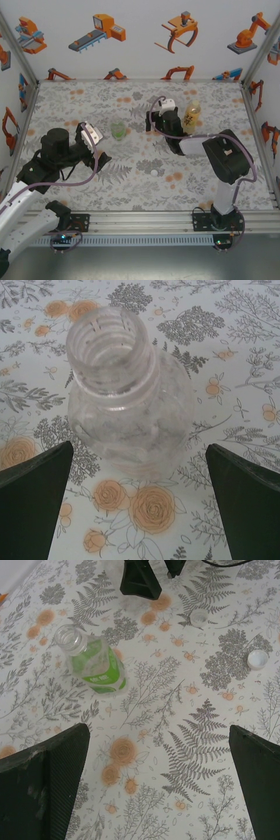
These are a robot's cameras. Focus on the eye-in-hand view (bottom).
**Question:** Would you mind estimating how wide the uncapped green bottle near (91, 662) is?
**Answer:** About 2.5 inches.

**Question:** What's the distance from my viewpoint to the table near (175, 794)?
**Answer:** About 13.5 inches.

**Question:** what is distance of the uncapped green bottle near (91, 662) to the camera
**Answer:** About 11.8 inches.

